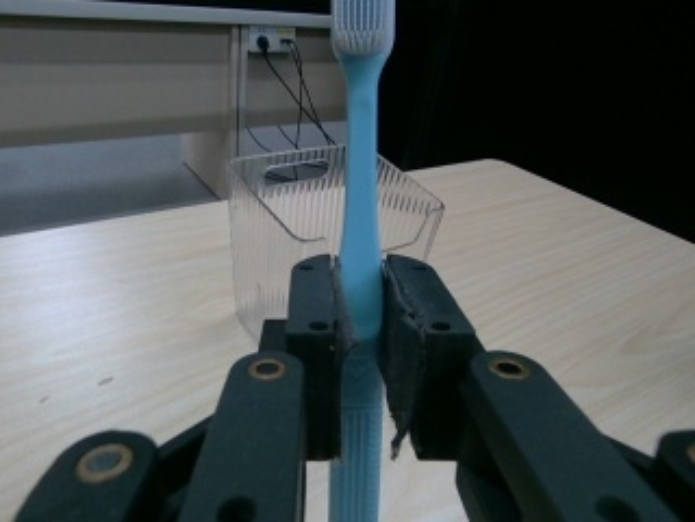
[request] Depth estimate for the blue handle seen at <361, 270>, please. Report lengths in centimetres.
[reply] 10.3 cm.
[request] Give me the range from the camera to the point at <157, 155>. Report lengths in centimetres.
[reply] 213.1 cm.
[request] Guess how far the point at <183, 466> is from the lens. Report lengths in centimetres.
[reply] 6.6 cm.
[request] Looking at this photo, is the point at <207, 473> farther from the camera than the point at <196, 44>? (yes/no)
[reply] No.
